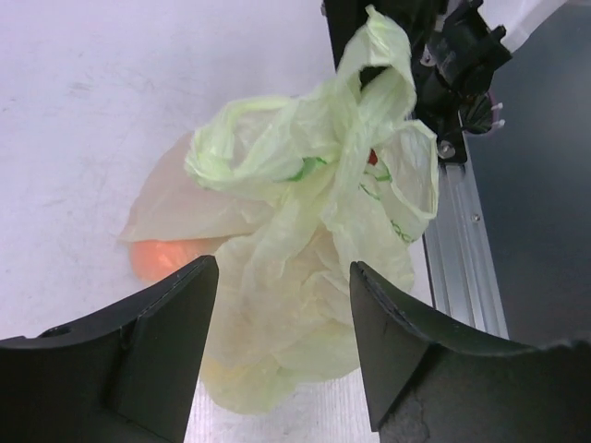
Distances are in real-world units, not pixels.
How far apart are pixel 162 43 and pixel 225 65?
0.096m

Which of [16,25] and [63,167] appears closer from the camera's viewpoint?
[63,167]

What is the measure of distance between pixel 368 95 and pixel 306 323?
178 mm

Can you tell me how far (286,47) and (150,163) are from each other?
0.271m

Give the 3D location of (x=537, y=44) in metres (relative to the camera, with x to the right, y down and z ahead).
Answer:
(0.422, -0.312, 0.619)

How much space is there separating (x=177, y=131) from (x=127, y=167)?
0.258ft

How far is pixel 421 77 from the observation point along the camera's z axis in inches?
20.97

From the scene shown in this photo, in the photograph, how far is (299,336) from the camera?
303mm

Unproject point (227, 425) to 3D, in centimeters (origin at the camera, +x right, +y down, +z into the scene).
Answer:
(-6.7, 20.5, 36.8)

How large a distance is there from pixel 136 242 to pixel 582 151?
64.3 centimetres

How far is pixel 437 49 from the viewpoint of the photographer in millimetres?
443

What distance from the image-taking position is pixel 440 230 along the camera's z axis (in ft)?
1.559

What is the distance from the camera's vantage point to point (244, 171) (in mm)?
180

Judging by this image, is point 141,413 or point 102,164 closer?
point 141,413

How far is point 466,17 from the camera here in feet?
1.334

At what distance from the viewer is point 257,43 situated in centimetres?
54.1

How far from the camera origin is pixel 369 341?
4.35 inches

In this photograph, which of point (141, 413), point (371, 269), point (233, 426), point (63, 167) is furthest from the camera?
point (63, 167)

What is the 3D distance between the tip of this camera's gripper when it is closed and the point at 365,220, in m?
0.115

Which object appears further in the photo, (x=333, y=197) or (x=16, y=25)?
(x=16, y=25)

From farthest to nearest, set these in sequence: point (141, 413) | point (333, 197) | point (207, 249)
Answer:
point (207, 249) > point (333, 197) > point (141, 413)

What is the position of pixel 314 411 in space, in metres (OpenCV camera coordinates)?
(0.022, 0.197, 0.383)

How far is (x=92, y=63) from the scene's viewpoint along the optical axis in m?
0.492

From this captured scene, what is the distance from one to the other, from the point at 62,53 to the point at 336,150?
48.2 centimetres

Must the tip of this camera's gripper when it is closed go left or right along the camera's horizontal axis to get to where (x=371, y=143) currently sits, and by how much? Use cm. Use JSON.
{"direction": "right", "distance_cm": 4.8}

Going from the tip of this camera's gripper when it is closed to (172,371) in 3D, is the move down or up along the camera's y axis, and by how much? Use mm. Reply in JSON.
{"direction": "down", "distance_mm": 24}

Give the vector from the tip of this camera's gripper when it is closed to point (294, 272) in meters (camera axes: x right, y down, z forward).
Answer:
(0.005, 0.018, 0.122)
